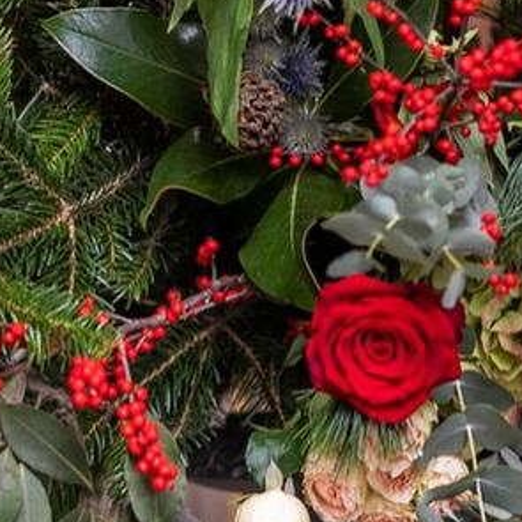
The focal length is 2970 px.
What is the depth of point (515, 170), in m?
1.15
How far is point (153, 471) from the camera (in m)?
1.11
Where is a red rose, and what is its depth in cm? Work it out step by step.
Location: (381, 345)
Opposite edges: (312, 322), (460, 372)
Size in the image = √((460 − 312)² + (372 − 322)²) = 156 px
Actual size ≈ 5.9 cm
Depth = focal length × actual size / size in the image = 2970 × 5.9 / 156 = 112.3 cm
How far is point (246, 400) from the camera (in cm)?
122.3
